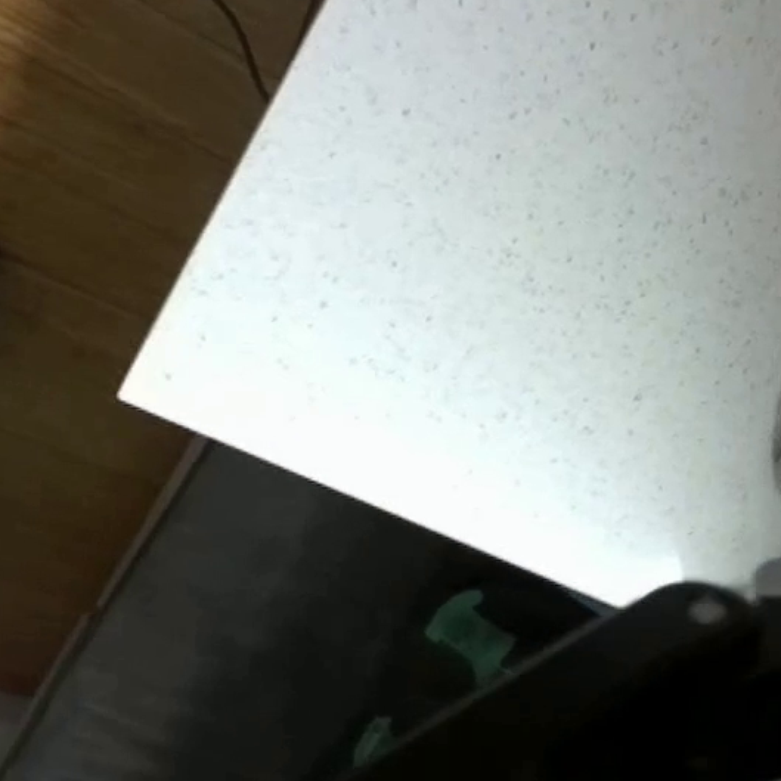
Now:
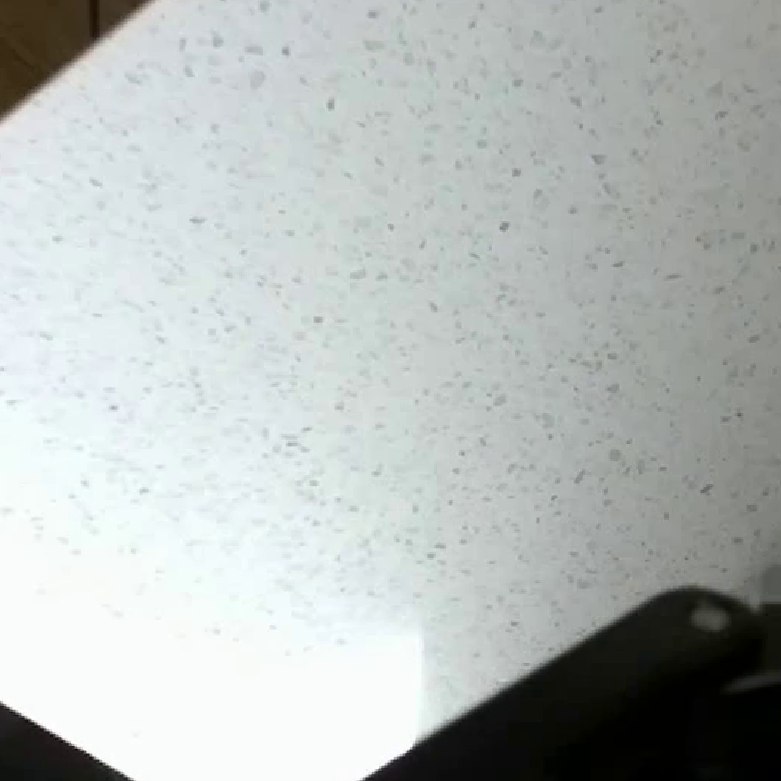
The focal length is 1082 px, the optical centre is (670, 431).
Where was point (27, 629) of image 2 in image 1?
[386, 448]
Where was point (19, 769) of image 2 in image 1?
[396, 685]
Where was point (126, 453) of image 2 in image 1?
[410, 297]
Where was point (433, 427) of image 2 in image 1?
[595, 215]
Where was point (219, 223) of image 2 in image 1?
[420, 112]
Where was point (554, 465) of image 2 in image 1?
[685, 219]
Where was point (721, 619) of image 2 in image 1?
on the gripper
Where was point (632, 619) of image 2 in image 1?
on the gripper
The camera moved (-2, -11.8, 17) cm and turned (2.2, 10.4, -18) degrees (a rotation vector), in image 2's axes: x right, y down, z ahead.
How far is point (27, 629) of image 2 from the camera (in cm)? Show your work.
Same point in image 1: (386, 448)
Lens distortion: small
With the camera's turn undone = (386, 448) rotated by (-2.2, -10.4, 18) degrees = (169, 365)
Disparity in y = 365 - 629 = -264 px
Pixels from centre = 365 - 431 = -66 px
Depth = (focal length × move down - pixels from centre × move ahead) / disparity = (1082 × (-11.8) - (-66) × 17) / (-264) = (-12767.6 - (-1122)) / (-264) = -11645.6 / (-264) = 44.1 cm
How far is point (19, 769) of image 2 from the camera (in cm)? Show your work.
Same point in image 1: (396, 685)
Lens distortion: small
With the camera's turn undone = (396, 685) rotated by (-2.2, -10.4, 18) degrees = (94, 611)
Disparity in y = 611 - 769 = -158 px
Pixels from centre = 611 - 431 = 180 px
Depth = (focal length × move down - pixels from centre × move ahead) / disparity = (1082 × (-11.8) - 180 × 17) / (-158) = (-12767.6 - 3060) / (-158) = -15827.6 / (-158) = 100.2 cm
